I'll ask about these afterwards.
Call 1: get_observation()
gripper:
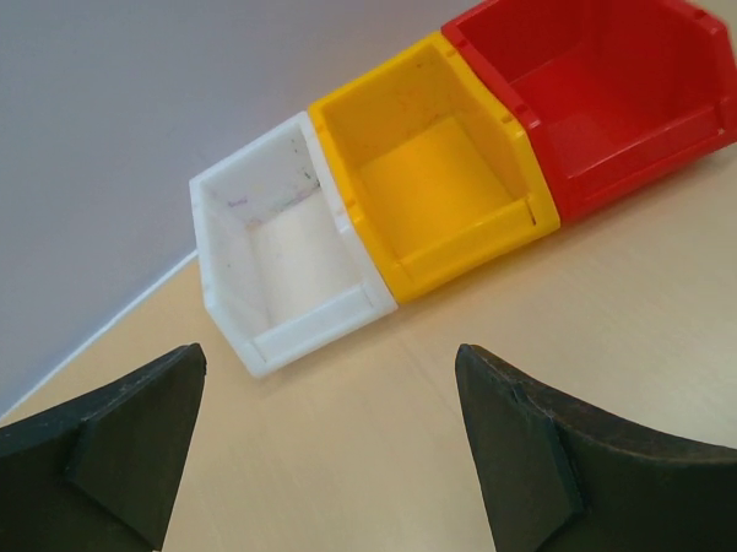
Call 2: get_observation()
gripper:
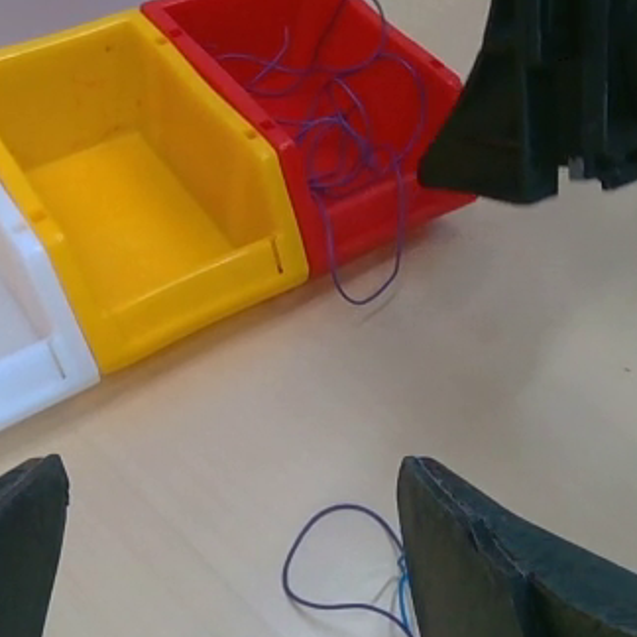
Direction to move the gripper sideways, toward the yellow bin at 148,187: left.
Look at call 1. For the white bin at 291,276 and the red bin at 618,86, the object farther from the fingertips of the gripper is the red bin.
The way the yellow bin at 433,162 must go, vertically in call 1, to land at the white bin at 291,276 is down.
